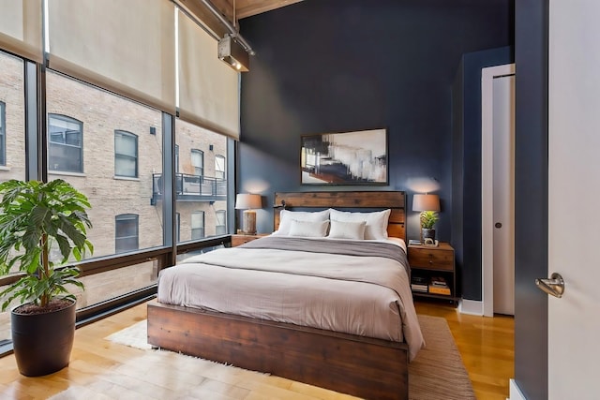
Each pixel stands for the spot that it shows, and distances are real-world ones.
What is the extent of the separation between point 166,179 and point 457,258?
3629mm

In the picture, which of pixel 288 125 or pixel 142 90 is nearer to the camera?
pixel 142 90

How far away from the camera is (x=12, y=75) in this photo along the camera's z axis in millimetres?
2234

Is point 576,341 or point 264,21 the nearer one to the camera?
point 576,341

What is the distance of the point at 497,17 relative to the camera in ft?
11.2

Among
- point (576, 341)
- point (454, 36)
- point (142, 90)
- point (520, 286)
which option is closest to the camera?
point (576, 341)

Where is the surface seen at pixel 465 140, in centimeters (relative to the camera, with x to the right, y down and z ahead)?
(177, -64, 300)

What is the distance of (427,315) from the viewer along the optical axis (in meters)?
2.95

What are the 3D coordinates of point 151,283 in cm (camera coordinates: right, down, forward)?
(-186, 104, 351)

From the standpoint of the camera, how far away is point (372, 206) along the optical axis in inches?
155

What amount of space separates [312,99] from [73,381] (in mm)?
4133

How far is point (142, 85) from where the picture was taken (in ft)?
10.1

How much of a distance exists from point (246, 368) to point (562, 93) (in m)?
2.25

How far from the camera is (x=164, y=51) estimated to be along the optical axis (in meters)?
3.38

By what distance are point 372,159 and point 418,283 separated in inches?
68.9

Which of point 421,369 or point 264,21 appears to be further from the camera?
point 264,21

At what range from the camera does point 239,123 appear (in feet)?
16.2

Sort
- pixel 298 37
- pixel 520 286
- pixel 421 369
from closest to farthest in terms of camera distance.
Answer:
pixel 520 286, pixel 421 369, pixel 298 37

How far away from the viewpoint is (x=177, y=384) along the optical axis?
1.83 m

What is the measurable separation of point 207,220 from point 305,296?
3.04 meters

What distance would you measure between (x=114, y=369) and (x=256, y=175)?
3.30m

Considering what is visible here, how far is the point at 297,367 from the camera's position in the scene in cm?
182

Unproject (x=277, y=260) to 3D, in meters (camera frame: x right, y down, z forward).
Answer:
(-0.20, 0.52, 2.40)
